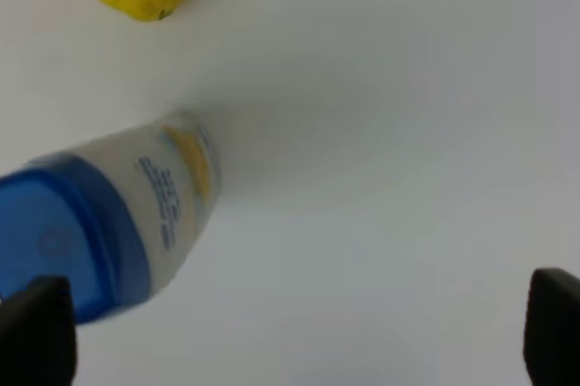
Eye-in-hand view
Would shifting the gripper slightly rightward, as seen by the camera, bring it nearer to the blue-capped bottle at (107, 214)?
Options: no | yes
no

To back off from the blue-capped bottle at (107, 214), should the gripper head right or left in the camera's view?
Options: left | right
right

